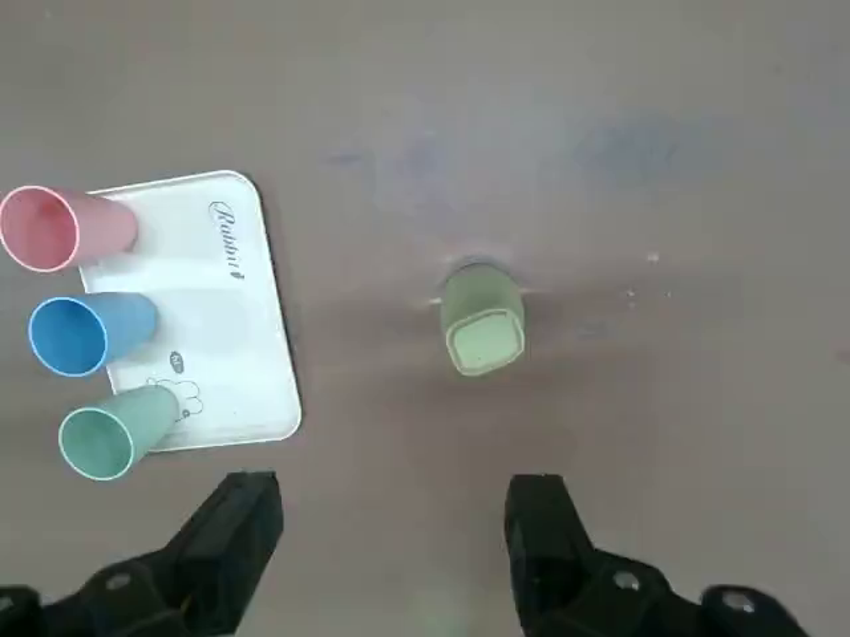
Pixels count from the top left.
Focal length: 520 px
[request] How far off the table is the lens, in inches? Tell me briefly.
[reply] The camera is at 21.6 in.
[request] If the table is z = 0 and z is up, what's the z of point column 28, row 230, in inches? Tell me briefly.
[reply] Its height is 3.2 in.
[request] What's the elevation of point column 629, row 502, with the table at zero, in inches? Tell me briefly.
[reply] Its height is 0.0 in.
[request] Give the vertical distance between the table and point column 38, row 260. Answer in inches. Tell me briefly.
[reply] It's 3.6 in up.
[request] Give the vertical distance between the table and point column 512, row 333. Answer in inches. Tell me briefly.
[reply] It's 9.0 in up.
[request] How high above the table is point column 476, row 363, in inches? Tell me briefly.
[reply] Its height is 9.1 in.
